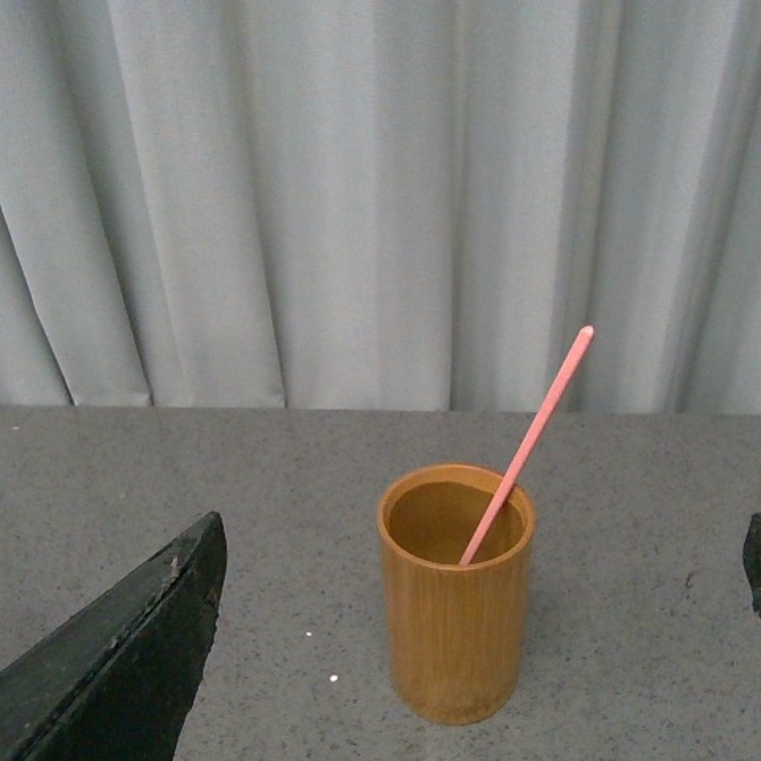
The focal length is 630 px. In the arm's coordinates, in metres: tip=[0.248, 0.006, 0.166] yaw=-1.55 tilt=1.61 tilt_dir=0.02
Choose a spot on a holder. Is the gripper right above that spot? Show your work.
Holder: pixel (457, 590)
Spot straight below the gripper: below the image
Gap right in the image: about 0.004 m
Gap up in the image: about 0.147 m
Image right, in the arm's axes = (cos(yaw), sin(yaw)) = (cos(-1.55), sin(-1.55)) = (0.021, -1.000)
Image up, in the arm's axes = (-sin(yaw), cos(yaw)) = (1.000, 0.021)
Move = gap right * image right + gap up * image up = 0.004 * (0.021, -1.000) + 0.147 * (1.000, 0.021) = (0.147, -0.001) m
Target = tip + move = (0.248, 0.006) + (0.147, -0.001) = (0.395, 0.005) m
Length of the move = sqrt(0.147^2 + (-0.001)^2) = 0.147 m
Lined up (within 0.02 m)? 0.147 >= 0.02, so no
